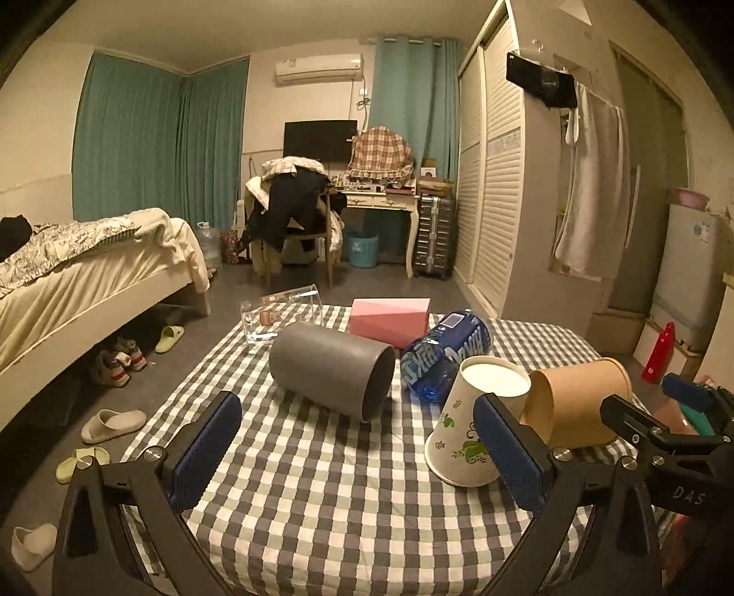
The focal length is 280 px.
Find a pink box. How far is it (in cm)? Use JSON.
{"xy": [396, 321], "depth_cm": 33.4}
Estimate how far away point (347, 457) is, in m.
0.201
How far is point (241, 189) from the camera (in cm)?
276.6
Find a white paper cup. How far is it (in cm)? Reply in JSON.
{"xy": [457, 458], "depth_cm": 17.0}
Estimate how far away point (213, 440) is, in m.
0.079
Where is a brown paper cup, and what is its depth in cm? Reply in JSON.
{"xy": [564, 398], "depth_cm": 16.8}
